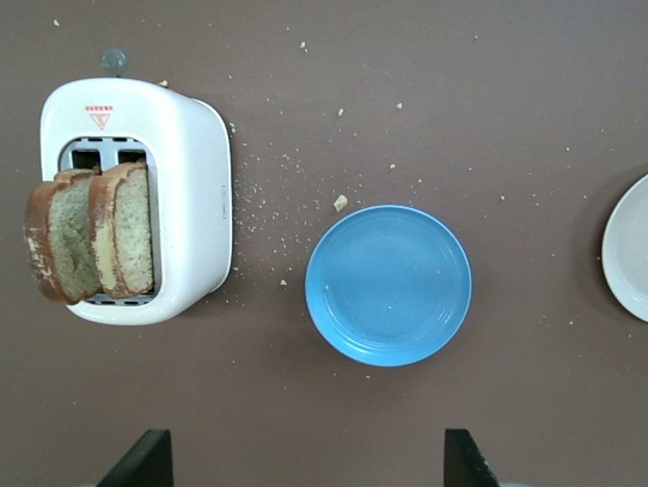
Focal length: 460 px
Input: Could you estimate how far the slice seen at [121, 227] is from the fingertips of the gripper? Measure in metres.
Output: Measured from the fingertips, the slice seen at [121, 227] is 0.267 m away.
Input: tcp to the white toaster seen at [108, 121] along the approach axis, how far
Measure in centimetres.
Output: Projected onto the approach axis, the distance from the fingertips to the white toaster seen at [108, 121] comes to 24.4 cm.
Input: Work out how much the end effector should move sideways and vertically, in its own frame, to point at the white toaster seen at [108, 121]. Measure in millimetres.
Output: The alignment correction needed for the white toaster seen at [108, 121] in the gripper frame is 187 mm left and 163 mm up.
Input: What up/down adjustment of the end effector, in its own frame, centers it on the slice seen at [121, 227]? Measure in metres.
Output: In the gripper frame, the vertical correction needed to align with the slice seen at [121, 227] is 0.072 m up.
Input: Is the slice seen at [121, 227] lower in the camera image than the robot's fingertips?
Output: No.
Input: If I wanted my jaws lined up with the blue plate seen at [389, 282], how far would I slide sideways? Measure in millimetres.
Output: The side-to-side move that centers the gripper on the blue plate seen at [389, 282] is 71 mm right.
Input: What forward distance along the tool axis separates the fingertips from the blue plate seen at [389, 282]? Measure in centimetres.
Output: The remaining forward travel before the fingers are even with the blue plate seen at [389, 282] is 40.7 cm.
